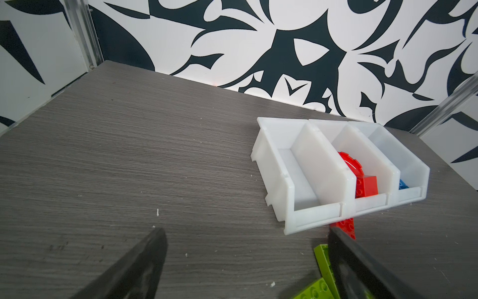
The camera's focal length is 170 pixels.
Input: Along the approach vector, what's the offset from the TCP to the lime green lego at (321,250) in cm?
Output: Around 8.5 cm forward.
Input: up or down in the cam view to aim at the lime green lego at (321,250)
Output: Needs to go down.
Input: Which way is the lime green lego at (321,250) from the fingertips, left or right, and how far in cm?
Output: About 11.0 cm right.
